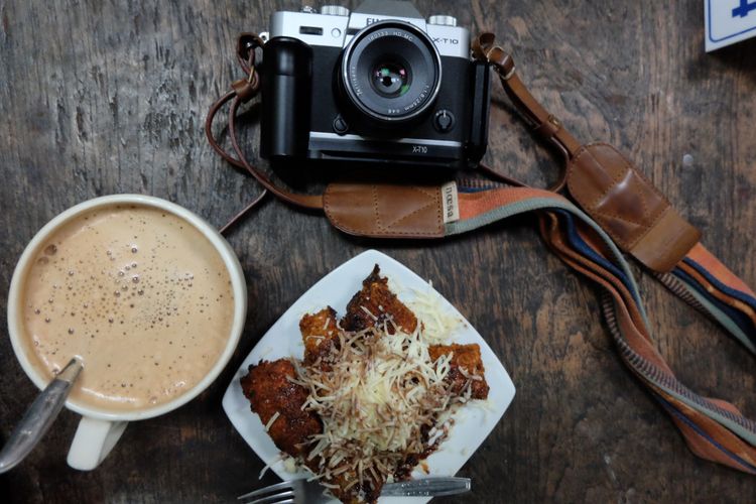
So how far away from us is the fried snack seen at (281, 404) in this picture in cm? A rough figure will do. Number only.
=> 43
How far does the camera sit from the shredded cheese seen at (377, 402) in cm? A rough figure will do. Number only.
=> 43
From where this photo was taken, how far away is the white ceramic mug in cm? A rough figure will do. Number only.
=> 39
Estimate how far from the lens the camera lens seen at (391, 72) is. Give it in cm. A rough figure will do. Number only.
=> 44
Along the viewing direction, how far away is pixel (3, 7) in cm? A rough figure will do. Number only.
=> 47
